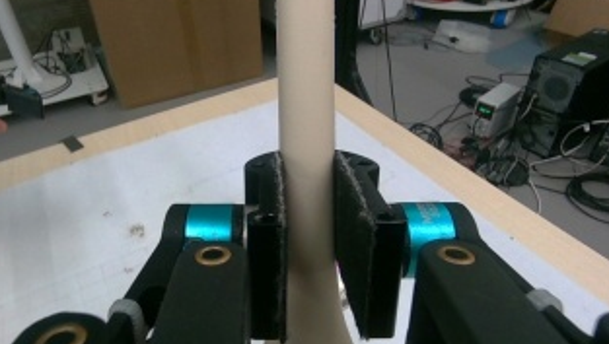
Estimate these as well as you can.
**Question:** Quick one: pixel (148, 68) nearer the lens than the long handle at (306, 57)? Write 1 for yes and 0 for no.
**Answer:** 0

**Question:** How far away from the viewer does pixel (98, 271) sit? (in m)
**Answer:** roughly 0.412 meters

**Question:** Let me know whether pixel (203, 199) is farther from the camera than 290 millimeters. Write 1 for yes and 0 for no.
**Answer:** 1

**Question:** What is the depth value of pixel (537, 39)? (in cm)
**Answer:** roughly 251.2 centimeters

